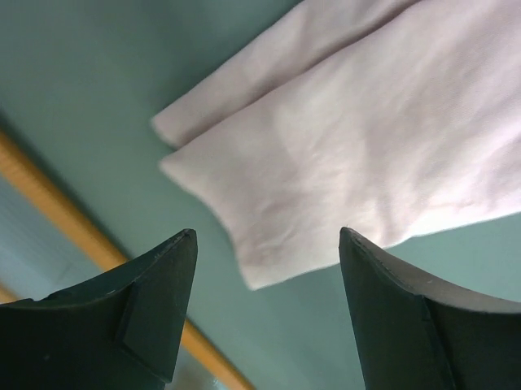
In the left-right direction, how far is the cloth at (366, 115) from the fingers? Use cm. Positive means right.
5.4
